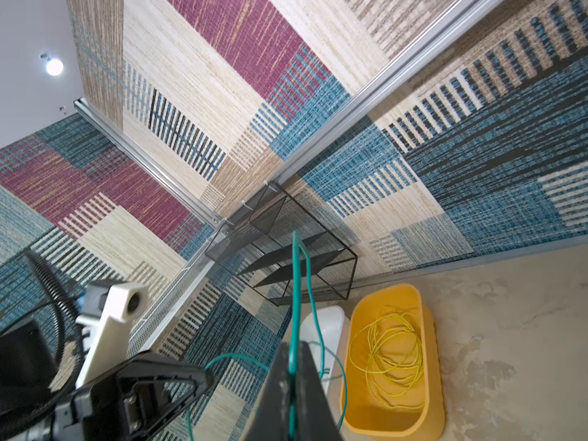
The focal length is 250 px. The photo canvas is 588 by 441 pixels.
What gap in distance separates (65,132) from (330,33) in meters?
0.818

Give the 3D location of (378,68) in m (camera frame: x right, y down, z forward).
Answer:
(0.130, -0.220, 0.382)

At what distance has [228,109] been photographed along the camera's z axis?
1.784ft

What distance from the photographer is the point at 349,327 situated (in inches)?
22.54

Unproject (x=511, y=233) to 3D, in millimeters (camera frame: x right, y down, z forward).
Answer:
(406, 22, 465)

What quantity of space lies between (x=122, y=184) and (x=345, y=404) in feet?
2.702

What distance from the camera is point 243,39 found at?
0.428 m

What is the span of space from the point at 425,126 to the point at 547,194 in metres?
0.216

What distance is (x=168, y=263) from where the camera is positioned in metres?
0.789

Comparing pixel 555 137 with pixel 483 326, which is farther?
pixel 483 326

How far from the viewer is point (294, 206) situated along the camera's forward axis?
0.690m

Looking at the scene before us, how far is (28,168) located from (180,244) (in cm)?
42.6

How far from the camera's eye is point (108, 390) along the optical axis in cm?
21.5

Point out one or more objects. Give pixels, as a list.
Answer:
- yellow cable (387, 344)

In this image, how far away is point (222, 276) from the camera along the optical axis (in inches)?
34.44

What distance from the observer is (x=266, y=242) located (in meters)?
0.855

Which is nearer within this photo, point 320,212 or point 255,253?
point 320,212

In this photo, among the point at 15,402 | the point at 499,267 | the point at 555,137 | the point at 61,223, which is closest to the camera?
the point at 15,402
